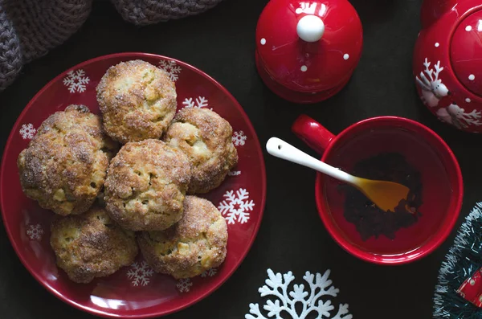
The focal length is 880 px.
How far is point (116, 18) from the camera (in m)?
0.70
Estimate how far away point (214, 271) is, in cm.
67.1
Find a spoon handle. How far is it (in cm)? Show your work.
Location: (305, 159)
Endpoints: (266, 143), (355, 181)
Size in pixels = √((355 - 266)² + (181 - 143)²) = 97 px
Actual size ≈ 7.1 cm
Depth = focal length × actual size / size in pixels = 880 × 7.1 / 97 = 64.4 cm
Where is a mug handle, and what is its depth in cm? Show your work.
Location: (312, 133)
Endpoints: (296, 120), (328, 145)
Size in pixels = √((328 - 296)² + (145 - 120)²) = 41 px
Actual size ≈ 3.0 cm
Depth = focal length × actual size / size in pixels = 880 × 3.0 / 41 = 64.4 cm
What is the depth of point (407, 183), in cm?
66.9
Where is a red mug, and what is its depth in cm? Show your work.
Location: (415, 155)
Endpoints: (301, 115), (449, 232)
Size in pixels = √((449 - 301)² + (232 - 115)²) = 189 px
Actual size ≈ 14.1 cm
Depth = focal length × actual size / size in pixels = 880 × 14.1 / 189 = 65.7 cm
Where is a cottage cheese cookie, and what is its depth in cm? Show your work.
Location: (66, 161)
Endpoints: (47, 208), (87, 108)
Size in pixels = √((87 - 47)² + (208 - 108)²) = 108 px
Actual size ≈ 7.7 cm
Depth = focal length × actual size / size in pixels = 880 × 7.7 / 108 = 62.7 cm
